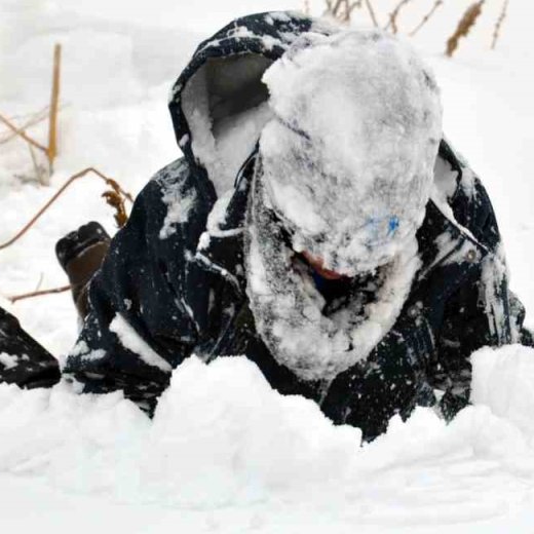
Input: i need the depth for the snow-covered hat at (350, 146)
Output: 162.8 centimetres or so.
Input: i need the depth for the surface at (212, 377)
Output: 164.2 centimetres or so.
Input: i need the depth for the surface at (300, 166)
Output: 166.4 centimetres or so.
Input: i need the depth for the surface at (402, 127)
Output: 164.0 centimetres or so.
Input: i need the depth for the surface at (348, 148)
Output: 162.9 centimetres or so.
